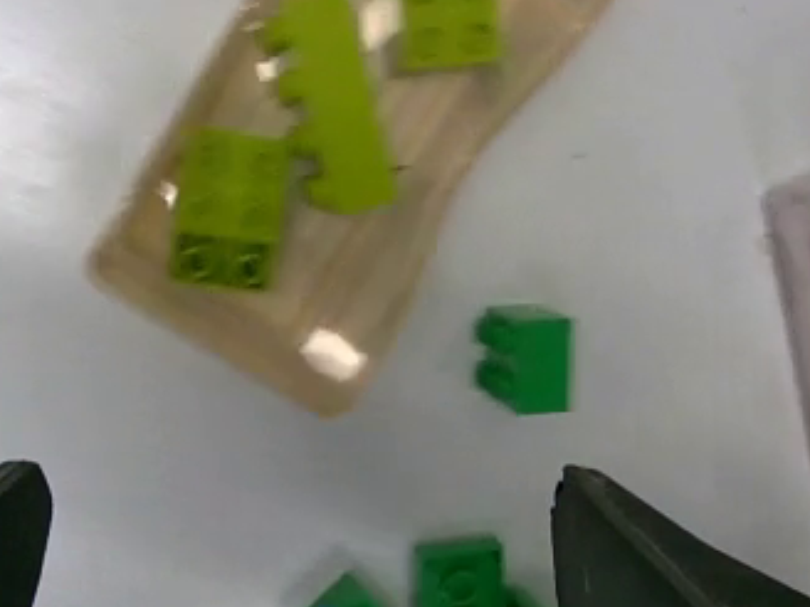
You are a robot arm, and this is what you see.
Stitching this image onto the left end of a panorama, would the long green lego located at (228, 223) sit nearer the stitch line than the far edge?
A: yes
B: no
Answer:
B
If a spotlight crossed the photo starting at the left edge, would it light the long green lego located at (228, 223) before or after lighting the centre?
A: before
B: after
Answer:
A
